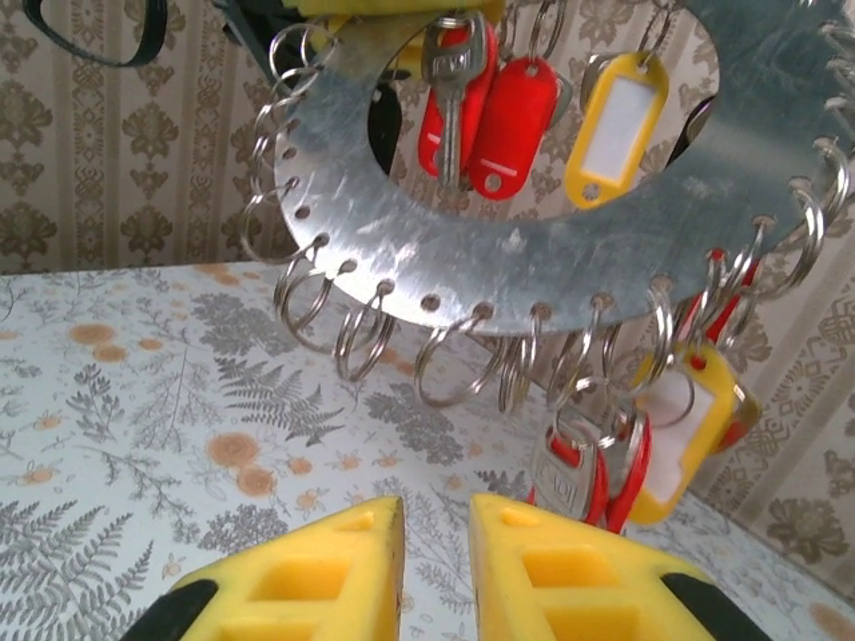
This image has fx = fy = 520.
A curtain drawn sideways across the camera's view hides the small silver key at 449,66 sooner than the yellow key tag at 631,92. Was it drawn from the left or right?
left
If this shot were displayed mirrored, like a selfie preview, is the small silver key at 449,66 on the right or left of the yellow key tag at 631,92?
right
